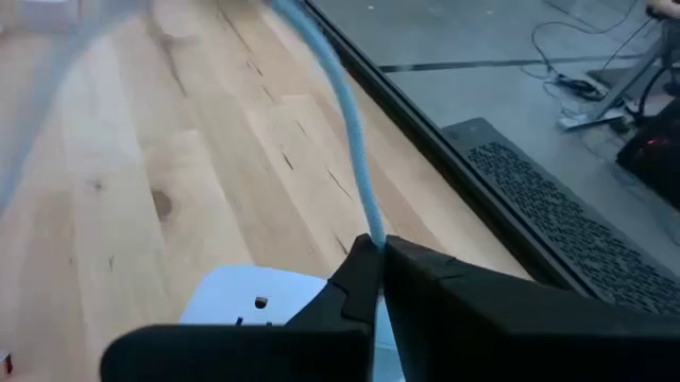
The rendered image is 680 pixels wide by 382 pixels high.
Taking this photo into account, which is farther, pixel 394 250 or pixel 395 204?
pixel 395 204

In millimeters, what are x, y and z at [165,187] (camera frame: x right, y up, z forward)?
(-100, 3, 193)

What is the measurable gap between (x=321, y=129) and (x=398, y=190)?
0.074m

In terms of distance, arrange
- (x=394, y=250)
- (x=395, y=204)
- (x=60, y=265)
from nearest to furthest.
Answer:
(x=394, y=250) → (x=60, y=265) → (x=395, y=204)

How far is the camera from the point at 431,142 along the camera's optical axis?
0.274m

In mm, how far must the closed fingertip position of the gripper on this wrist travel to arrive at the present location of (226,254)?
98

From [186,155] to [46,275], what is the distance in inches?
3.61

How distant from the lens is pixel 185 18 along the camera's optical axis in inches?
12.03

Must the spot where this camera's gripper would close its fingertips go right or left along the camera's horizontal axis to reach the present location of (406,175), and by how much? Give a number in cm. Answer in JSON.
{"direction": "right", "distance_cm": 3.6}

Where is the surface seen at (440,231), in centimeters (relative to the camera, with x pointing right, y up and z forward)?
(6.3, -2.5, 22.0)

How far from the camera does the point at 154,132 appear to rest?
21.6 centimetres

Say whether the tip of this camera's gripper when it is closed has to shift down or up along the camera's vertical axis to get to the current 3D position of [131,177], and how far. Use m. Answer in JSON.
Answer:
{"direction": "up", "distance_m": 0.027}

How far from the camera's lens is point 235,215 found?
0.629 ft

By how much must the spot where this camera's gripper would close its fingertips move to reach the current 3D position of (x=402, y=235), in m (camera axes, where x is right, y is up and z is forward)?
(0.027, -0.008, 0.102)

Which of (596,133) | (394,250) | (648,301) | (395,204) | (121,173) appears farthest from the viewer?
(596,133)

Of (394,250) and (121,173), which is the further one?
(121,173)

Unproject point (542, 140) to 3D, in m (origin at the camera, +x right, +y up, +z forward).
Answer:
(0.828, 0.214, 1.405)

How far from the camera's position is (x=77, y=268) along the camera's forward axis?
0.509ft

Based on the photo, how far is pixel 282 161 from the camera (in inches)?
8.91

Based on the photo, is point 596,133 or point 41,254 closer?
point 41,254

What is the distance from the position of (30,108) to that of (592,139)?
1859mm

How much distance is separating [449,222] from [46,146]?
0.805 ft

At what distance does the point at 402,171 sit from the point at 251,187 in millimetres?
107

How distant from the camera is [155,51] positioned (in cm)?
26.7

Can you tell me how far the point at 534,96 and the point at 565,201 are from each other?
1.390 metres

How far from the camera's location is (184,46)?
279mm

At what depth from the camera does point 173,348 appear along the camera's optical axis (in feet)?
0.111
